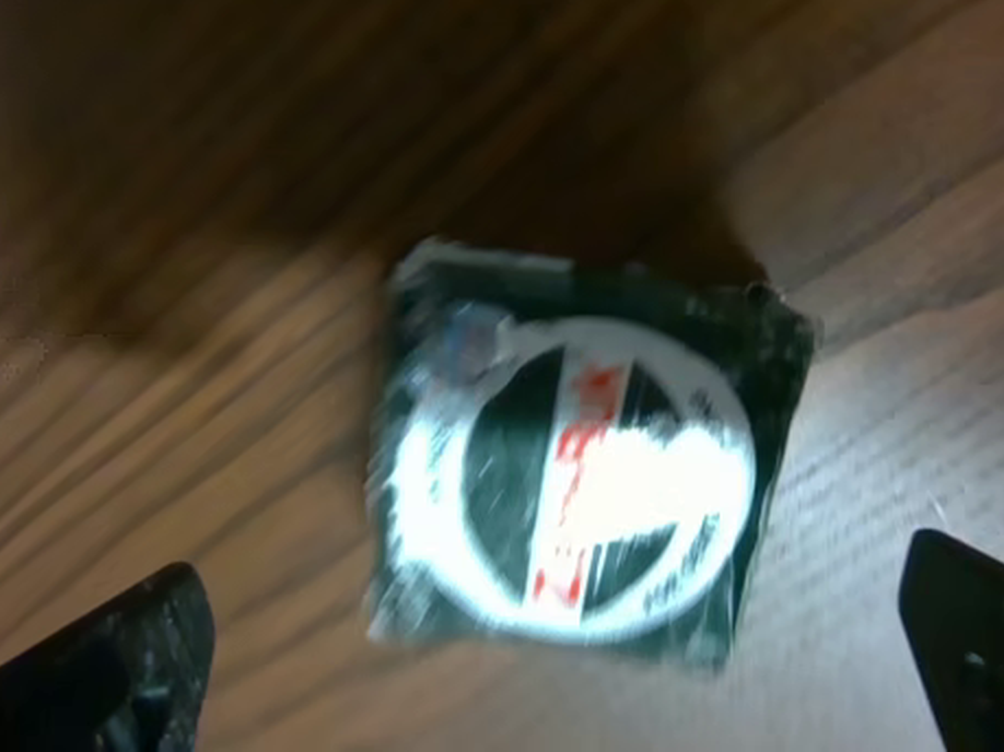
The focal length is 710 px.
11 cm wide hole, the packet pass or not
Reply YES or NO.
=> YES
Range to the packet? Tell me briefly.
=> The packet appears at a camera distance of 10.4 cm.
